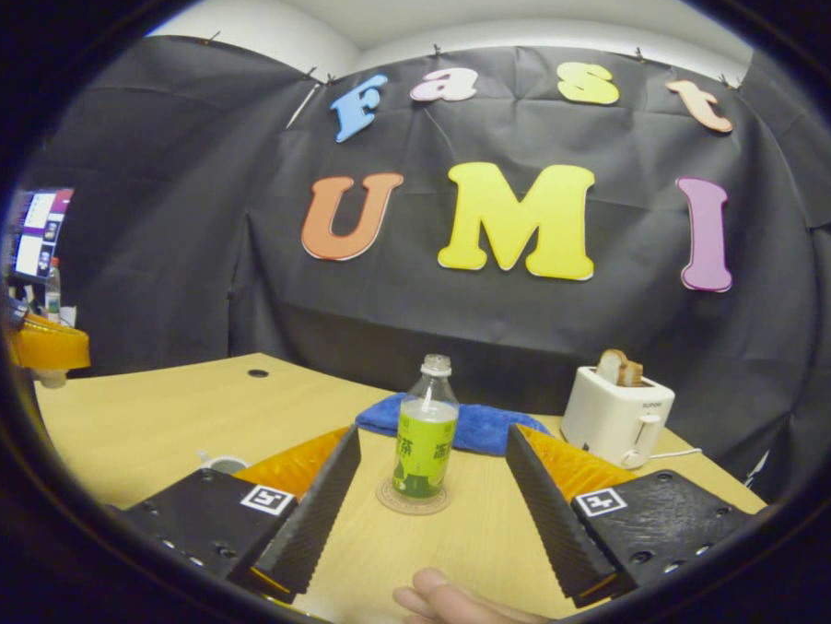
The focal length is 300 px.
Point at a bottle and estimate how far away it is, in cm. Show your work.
Location: (430, 406)
Endpoints: (399, 422), (454, 430)
Size in the image = sqrt((454 - 399)^2 + (430 - 422)^2) = 56 px
Real size ≈ 5.7 cm
Distance = focal length * real size / size in the image = 300 * 5.7 / 56 = 30.5 cm
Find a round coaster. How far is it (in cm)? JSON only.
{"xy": [418, 507], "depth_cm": 28.4}
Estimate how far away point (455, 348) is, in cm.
68.3
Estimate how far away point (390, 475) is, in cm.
34.4
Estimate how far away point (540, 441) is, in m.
0.121
